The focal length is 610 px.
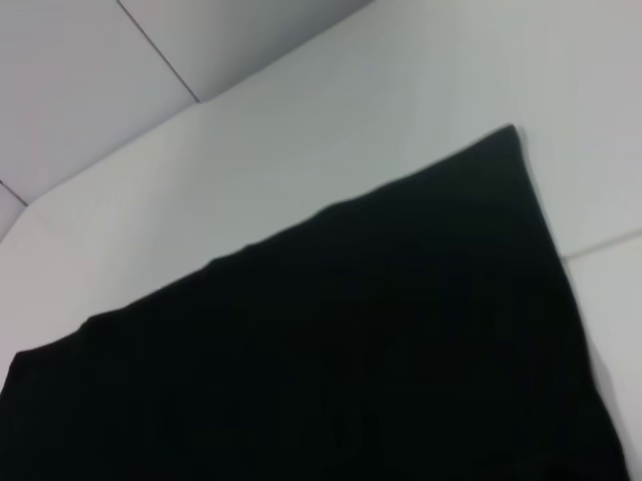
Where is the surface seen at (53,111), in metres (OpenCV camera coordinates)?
(-0.435, -0.207, 0.976)

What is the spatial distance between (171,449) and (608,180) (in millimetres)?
313

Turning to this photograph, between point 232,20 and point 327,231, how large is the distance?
20.28 inches

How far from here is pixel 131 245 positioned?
2.276 ft

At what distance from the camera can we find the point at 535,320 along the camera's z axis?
304mm

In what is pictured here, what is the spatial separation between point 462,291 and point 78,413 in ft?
1.096

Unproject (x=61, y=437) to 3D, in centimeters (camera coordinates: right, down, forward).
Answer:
(-21.0, 15.5, 48.5)

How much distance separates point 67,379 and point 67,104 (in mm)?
566

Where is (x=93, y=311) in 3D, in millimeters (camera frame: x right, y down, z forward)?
(-238, 71, 624)

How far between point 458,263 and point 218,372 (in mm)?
184

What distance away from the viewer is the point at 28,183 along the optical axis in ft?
3.533

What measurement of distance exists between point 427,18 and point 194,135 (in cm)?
36.0

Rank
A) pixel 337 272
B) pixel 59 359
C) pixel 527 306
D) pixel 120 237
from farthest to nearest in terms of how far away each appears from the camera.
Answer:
1. pixel 120 237
2. pixel 59 359
3. pixel 337 272
4. pixel 527 306

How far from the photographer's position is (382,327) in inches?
14.23

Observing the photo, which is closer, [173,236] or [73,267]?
[173,236]

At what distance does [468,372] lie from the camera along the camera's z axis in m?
0.304

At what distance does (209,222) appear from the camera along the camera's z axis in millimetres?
615

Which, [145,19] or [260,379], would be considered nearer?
[260,379]

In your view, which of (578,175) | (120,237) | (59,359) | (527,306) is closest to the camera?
(527,306)

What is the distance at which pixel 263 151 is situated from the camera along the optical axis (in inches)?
26.20

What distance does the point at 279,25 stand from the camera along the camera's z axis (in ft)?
2.840

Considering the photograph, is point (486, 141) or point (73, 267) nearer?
point (486, 141)

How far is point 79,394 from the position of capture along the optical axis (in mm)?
516
